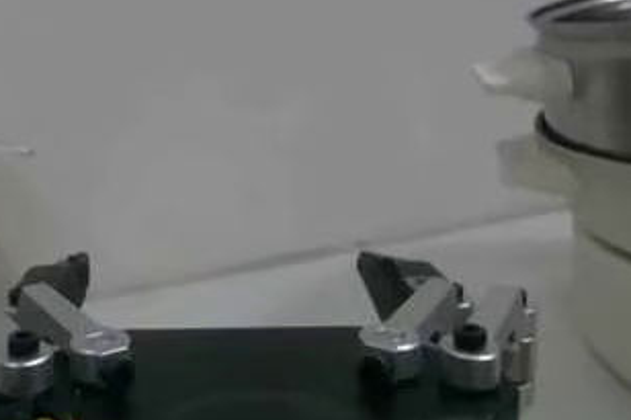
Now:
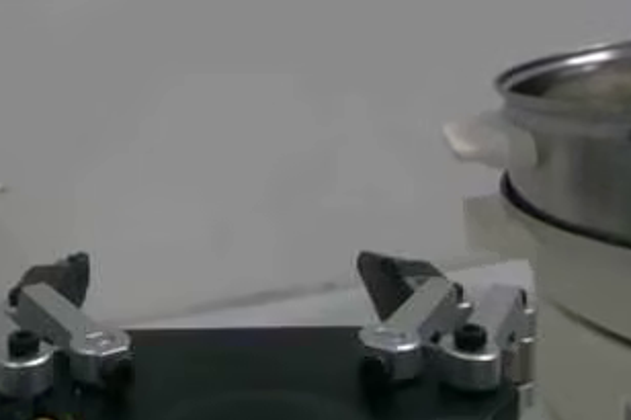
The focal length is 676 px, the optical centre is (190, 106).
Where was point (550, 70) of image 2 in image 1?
[587, 7]
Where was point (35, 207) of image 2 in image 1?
[64, 173]
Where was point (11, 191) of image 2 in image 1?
[39, 157]
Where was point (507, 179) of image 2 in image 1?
[542, 118]
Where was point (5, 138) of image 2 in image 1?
[31, 104]
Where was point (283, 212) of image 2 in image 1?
[312, 170]
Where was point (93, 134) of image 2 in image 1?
[118, 97]
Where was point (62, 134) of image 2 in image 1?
[88, 98]
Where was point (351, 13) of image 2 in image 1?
out of view
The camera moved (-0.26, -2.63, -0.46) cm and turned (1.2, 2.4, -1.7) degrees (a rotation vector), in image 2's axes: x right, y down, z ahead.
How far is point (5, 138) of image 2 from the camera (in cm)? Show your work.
Same point in image 1: (31, 104)
Lens distortion: small
Corrected for the turn = (31, 104) rotated by (-1.2, -2.4, 1.7) degrees = (1, 113)
Shift in y = 113 - 138 = -25 px
Pixels from centre = 113 - 106 = 7 px
Depth = (focal length * move down - pixels from centre * move ahead) / shift = (676 * (-2.63) - 7 * (-0.46)) / (-25) = (-1777.88 - (-3.22)) / (-25) = -1774.66 / (-25) = 71.0 cm
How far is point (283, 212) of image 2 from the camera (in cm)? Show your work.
Same point in image 1: (312, 170)
Lens distortion: small
Corrected for the turn = (312, 170) rotated by (-1.2, -2.4, 1.7) degrees = (281, 187)
Shift in y = 187 - 212 = -25 px
Pixels from centre = 187 - 106 = 81 px
Depth = (focal length * move down - pixels from centre * move ahead) / shift = (676 * (-2.63) - 81 * (-0.46)) / (-25) = (-1777.88 - (-37.26)) / (-25) = -1740.62 / (-25) = 69.6 cm
